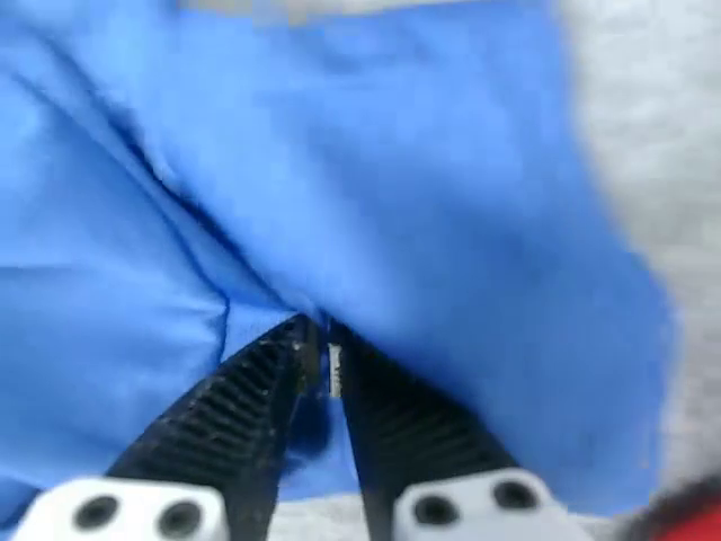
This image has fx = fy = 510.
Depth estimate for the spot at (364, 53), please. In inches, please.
3.6
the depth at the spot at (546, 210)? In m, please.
0.103
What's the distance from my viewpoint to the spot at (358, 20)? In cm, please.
9.0
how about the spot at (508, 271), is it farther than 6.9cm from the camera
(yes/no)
Yes
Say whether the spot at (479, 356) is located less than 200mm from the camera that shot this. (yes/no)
Yes
